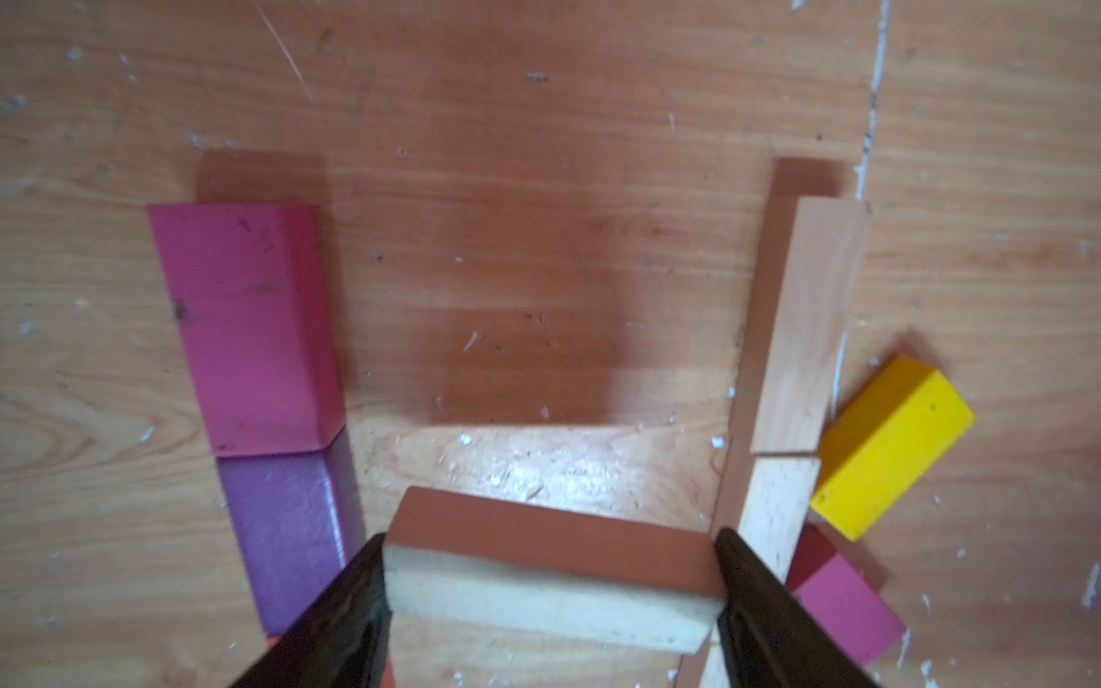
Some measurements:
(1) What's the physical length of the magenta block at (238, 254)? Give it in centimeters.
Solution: 6cm.
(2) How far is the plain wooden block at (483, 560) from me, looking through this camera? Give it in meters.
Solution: 0.08m.
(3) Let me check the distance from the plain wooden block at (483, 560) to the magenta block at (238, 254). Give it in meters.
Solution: 0.09m.
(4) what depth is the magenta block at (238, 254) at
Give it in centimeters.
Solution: 9cm.
